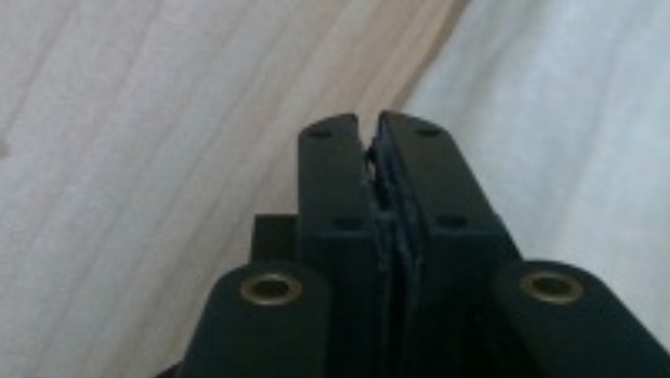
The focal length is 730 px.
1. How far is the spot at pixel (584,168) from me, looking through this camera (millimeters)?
133 mm
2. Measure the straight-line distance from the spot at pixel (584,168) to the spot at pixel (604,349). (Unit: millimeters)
72 mm
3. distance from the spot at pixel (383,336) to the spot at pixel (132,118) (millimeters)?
67 mm
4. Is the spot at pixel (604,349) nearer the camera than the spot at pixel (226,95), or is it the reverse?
The spot at pixel (604,349)
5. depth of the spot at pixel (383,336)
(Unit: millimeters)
86 mm
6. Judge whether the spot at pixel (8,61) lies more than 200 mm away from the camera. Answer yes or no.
No
